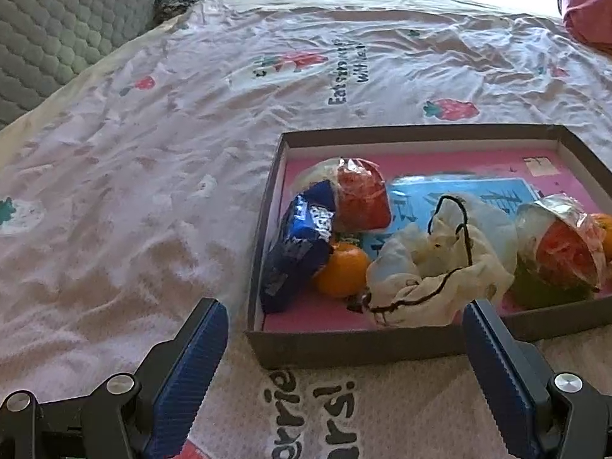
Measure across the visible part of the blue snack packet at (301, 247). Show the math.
Physical size ~ 9.1 cm
Edge pixels: (275, 312), (329, 182)
Size in the image = sqrt((329 - 275)**2 + (312 - 182)**2) = 141 px
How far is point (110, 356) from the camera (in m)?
0.204
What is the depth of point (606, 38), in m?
0.746
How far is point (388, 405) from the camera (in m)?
0.190
